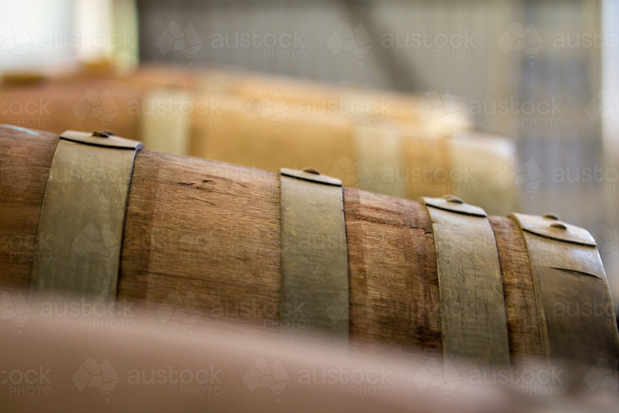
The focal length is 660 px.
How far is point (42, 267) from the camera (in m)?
0.381
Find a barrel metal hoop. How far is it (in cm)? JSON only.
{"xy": [314, 254], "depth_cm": 40.8}
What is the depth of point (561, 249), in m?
0.457
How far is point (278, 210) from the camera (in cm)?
43.1
